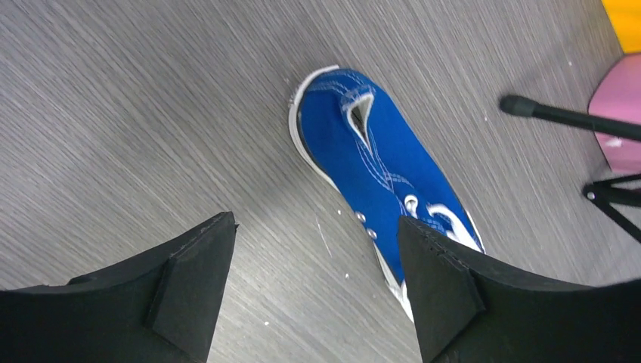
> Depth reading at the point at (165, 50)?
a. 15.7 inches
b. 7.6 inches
b
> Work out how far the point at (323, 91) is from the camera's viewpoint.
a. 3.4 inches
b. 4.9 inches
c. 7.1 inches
c
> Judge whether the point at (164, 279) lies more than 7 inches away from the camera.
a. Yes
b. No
b
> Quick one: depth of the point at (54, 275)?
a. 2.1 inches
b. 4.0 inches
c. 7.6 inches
c
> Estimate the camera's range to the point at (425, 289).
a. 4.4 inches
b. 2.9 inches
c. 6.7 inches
a
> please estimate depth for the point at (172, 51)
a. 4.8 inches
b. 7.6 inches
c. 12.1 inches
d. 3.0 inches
b
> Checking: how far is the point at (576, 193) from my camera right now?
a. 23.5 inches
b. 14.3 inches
b
